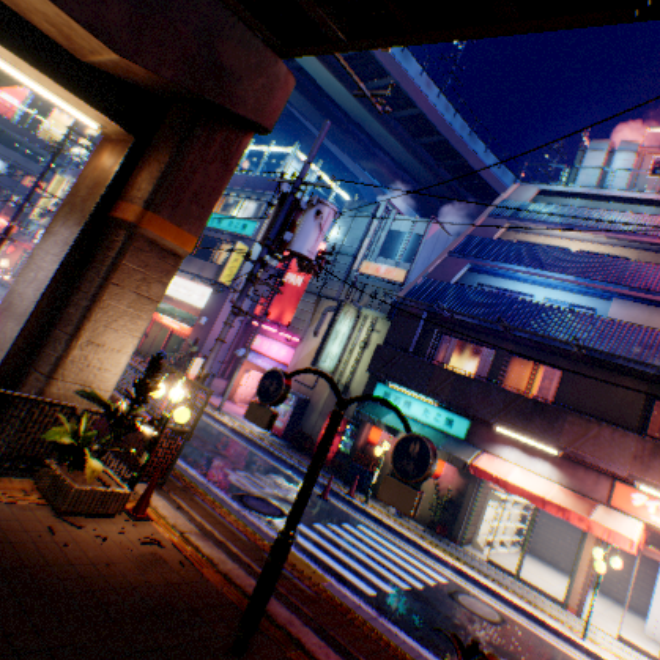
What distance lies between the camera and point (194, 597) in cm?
770

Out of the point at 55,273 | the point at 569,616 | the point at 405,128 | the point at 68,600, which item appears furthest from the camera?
the point at 405,128

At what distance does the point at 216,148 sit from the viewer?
10584 millimetres

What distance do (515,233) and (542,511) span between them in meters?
12.7

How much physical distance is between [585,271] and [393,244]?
9.87m

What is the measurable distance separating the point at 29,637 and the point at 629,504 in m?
14.9

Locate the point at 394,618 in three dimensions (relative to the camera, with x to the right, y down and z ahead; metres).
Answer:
(1.36, 5.56, 10.71)

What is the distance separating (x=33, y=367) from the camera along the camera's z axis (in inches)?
397

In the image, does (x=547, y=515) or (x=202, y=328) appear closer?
(x=547, y=515)

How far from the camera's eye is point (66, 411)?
9.55 metres

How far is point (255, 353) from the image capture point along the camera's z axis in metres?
29.3

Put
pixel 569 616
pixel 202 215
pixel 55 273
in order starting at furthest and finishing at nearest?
pixel 569 616
pixel 202 215
pixel 55 273

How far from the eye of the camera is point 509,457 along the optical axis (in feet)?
56.5

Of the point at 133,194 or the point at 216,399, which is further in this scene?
the point at 216,399

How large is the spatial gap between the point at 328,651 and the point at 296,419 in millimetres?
17633

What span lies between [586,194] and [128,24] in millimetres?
22294

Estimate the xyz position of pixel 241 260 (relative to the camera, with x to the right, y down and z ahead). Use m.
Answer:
(-4.89, -4.17, 29.25)

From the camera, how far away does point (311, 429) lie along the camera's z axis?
24946 mm

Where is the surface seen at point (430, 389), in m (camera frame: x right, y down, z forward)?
(3.76, 2.06, 18.53)

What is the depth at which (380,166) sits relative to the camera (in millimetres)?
46912

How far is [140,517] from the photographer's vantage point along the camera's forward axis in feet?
30.7

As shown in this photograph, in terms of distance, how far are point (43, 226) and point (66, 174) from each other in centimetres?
651

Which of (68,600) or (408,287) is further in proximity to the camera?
(408,287)
